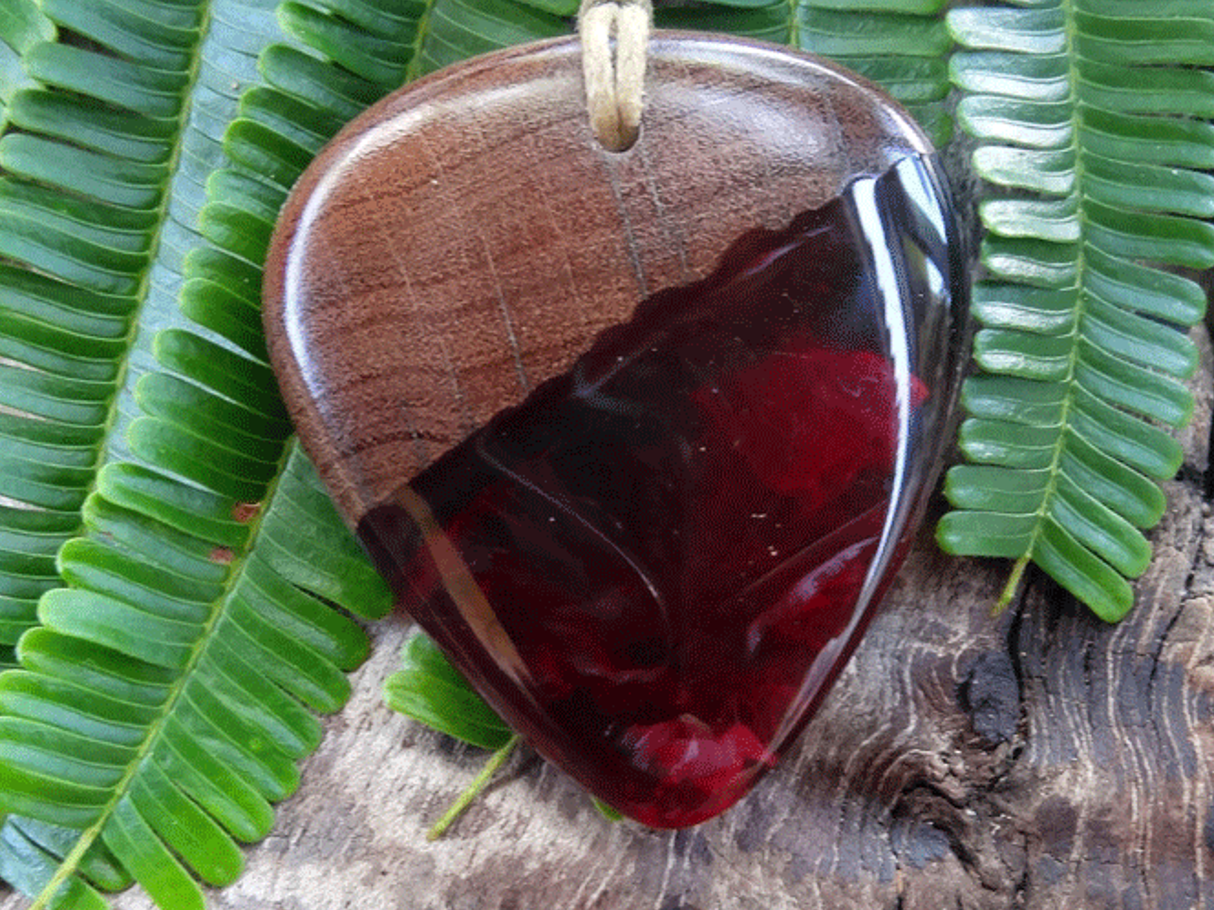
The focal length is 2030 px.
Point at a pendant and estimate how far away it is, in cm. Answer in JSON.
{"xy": [628, 390], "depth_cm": 11.4}
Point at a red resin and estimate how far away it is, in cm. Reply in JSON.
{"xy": [693, 510], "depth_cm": 11.4}
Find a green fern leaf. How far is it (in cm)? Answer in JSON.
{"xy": [121, 242], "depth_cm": 12.4}
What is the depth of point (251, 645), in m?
0.12
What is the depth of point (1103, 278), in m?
0.12
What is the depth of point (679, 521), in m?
0.11
